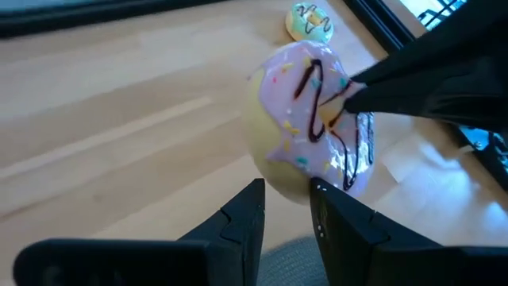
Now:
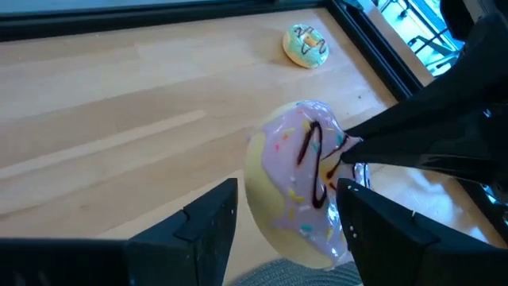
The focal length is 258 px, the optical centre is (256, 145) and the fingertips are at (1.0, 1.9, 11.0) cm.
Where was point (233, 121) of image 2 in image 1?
[238, 106]
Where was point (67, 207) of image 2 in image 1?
[81, 198]
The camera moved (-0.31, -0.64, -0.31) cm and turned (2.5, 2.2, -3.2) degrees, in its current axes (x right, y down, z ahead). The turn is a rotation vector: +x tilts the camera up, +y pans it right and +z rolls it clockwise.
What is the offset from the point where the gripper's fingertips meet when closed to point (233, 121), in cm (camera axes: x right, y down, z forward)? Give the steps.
In image 1: (238, 106)
Lens distortion: small
Without the rotation = (238, 106) rotated by (-2.5, -2.2, 3.2) degrees = (230, 116)
Disparity in y = 116 − 121 = -5 px, too small to triangulate
Depth by eye ≈ 34.8 cm
Right of the camera = (x − centre x) × depth / focal length = (233 − 256) × 34.8 / 258 = -3.1 cm
Down from the camera = (y − centre y) × depth / focal length = (121 − 145) × 34.8 / 258 = -3.2 cm
From the fingertips = (right, down, depth) − fingertips = (-3.1, -3.2, 34.8) − (1.0, 1.9, 11.0) = (-4.1, -5.1, 23.8) cm
If I closed now, would that point be between the fingertips? no
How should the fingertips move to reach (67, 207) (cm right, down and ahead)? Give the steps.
In image 1: (81, 198)
Lens distortion: small
Without the rotation = (81, 198) rotated by (-2.5, -2.2, 3.2) degrees = (61, 201)
Disparity in x = 61 − 67 = -6 px, too small to triangulate
Depth by eye ≈ 23.8 cm
Right of the camera ≈ -17.6 cm
Down from the camera ≈ 5.8 cm
From the fingertips = (right, down, depth) − fingertips = (-17.6, 5.8, 23.8) − (1.0, 1.9, 11.0) = (-18.6, 3.9, 12.8) cm
If I closed now, would that point be between the fingertips? no
